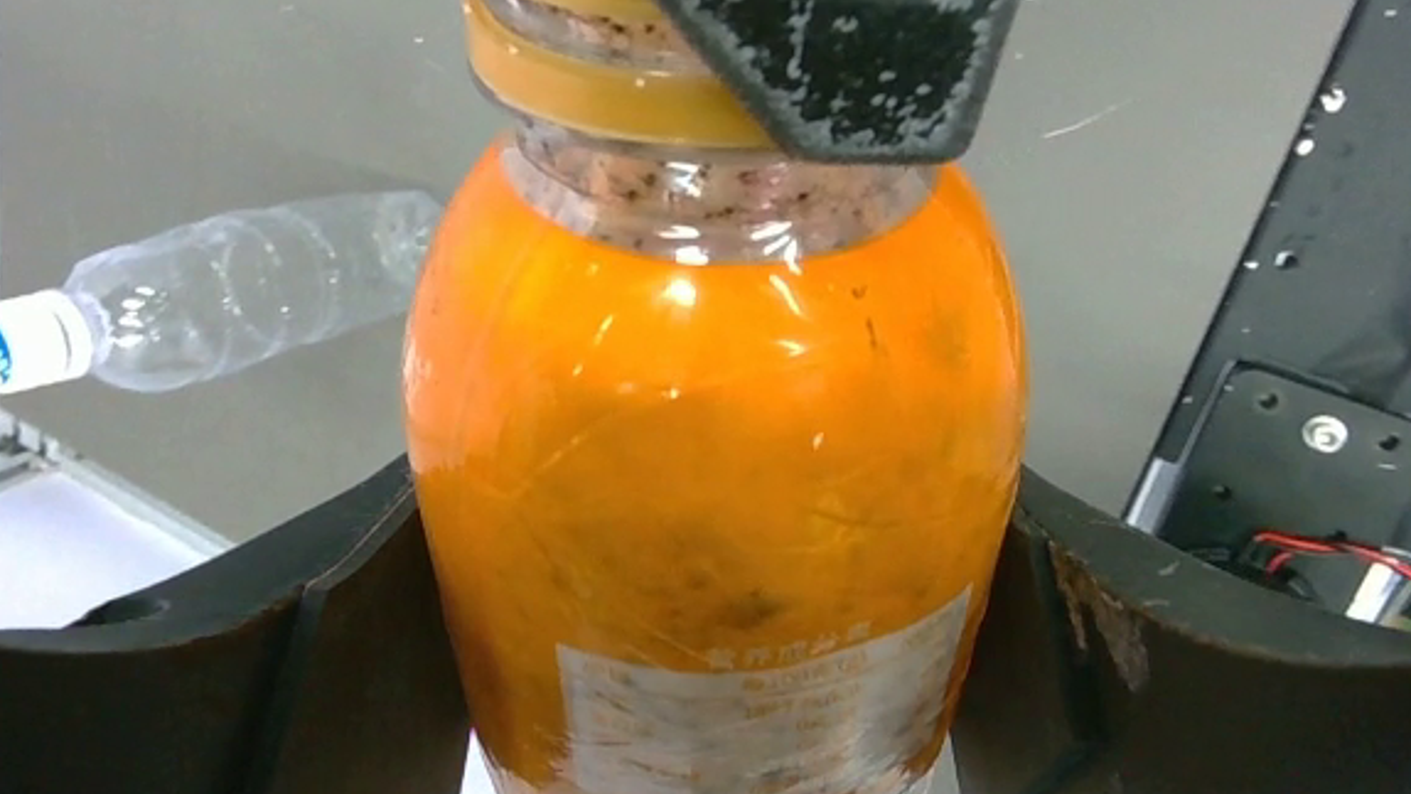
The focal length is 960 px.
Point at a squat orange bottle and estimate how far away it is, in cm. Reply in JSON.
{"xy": [716, 367], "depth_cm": 7.0}
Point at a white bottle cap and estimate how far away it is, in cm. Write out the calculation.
Position in the image: (33, 340)
Edges: (22, 298), (42, 384)
Size in pixels = √((42 - 22)² + (384 - 298)²) = 88 px
Real size ≈ 2.9 cm
Depth = focal length · real size / size in pixels = 960 · 2.9 / 88 = 31.6 cm
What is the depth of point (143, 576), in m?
0.674
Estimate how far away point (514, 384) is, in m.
0.074
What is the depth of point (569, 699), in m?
0.086
